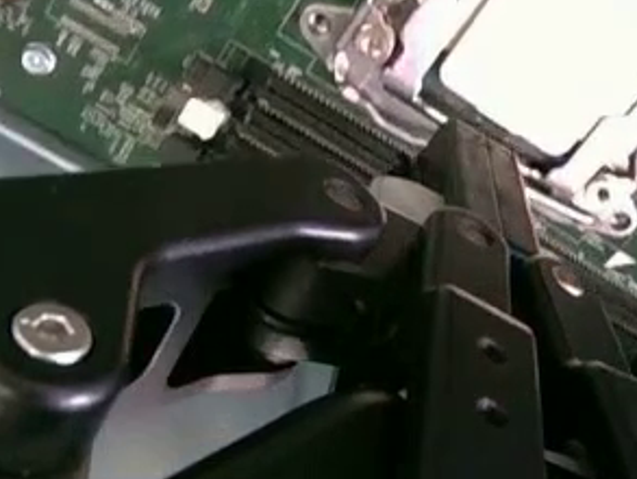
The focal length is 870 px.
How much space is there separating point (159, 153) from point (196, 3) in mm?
36

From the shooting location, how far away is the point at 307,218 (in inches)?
4.13

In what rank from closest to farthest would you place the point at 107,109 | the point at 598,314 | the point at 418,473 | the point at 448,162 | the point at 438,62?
the point at 418,473
the point at 598,314
the point at 448,162
the point at 438,62
the point at 107,109

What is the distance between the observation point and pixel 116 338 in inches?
3.04

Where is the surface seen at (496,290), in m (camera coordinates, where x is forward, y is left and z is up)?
(0.106, -0.022, -0.006)

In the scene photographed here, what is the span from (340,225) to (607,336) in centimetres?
3.8

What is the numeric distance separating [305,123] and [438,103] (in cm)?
3.3

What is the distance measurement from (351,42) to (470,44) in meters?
0.03

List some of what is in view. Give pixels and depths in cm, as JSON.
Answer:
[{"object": "cpu", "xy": [564, 40], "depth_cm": 19.2}]

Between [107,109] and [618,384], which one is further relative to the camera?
[107,109]

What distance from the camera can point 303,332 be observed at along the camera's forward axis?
0.11m

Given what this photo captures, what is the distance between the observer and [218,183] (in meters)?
0.10

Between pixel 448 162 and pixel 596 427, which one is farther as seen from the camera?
pixel 448 162

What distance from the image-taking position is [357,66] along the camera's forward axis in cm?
20.5

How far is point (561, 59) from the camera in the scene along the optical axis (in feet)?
0.64

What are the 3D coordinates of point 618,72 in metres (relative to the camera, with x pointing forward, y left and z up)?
(0.195, -0.070, 0.039)

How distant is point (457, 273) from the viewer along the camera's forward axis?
0.347ft

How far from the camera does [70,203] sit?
0.297 ft
